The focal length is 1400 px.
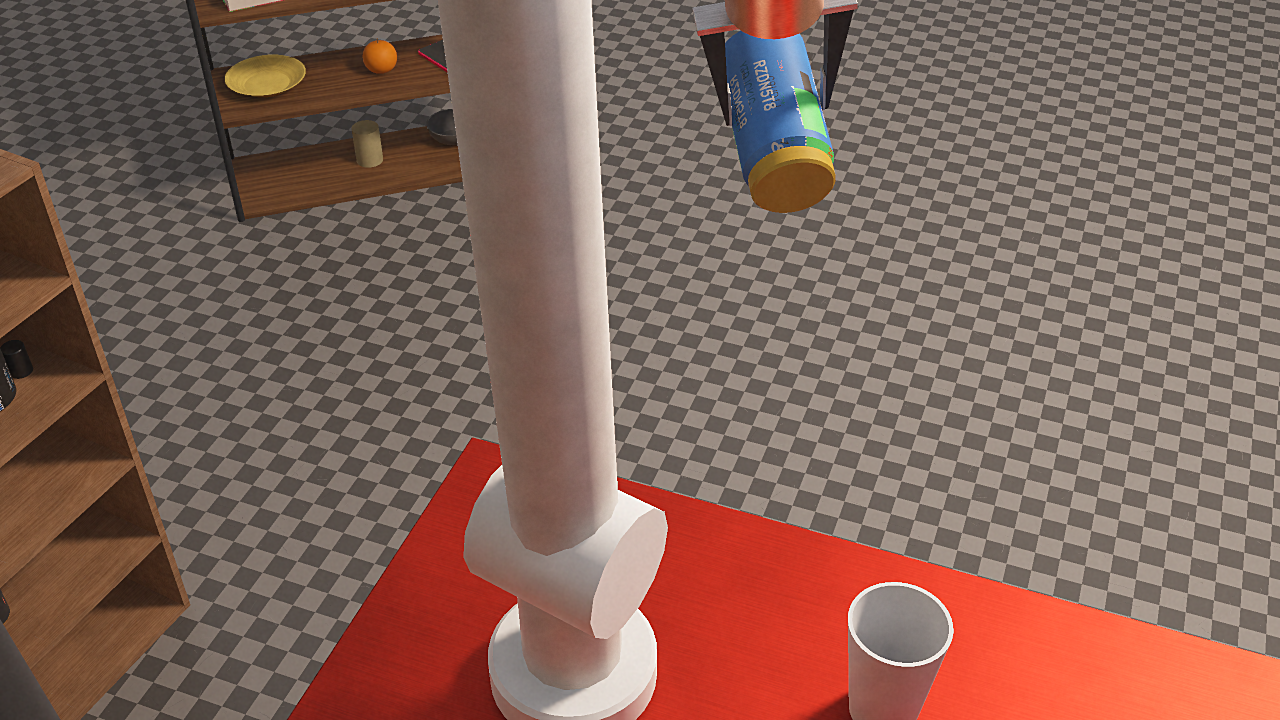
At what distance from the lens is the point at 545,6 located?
65.2 centimetres

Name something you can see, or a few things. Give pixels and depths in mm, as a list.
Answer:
- cup (895, 637): 1050 mm

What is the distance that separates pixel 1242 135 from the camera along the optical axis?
9.594ft

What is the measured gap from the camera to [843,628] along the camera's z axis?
44.12 inches

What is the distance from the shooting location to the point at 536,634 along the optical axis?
100.4cm

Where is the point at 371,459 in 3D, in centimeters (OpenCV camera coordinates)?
(-42.8, 15.8, 222.6)

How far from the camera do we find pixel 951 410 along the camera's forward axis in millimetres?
2309

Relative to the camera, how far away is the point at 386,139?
2.89 metres

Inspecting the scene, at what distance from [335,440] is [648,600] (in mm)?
1224

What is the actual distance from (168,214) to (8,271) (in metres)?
1.14

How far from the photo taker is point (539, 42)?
2.177 feet

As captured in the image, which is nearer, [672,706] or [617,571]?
[617,571]

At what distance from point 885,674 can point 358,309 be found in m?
1.70

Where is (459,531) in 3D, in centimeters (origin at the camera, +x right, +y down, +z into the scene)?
(-15.5, 14.7, 119.7)

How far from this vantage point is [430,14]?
331.4cm

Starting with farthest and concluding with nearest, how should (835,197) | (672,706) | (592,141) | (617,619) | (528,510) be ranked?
1. (835,197)
2. (672,706)
3. (617,619)
4. (528,510)
5. (592,141)

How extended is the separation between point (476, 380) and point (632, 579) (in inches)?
56.17

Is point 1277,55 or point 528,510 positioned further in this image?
point 1277,55
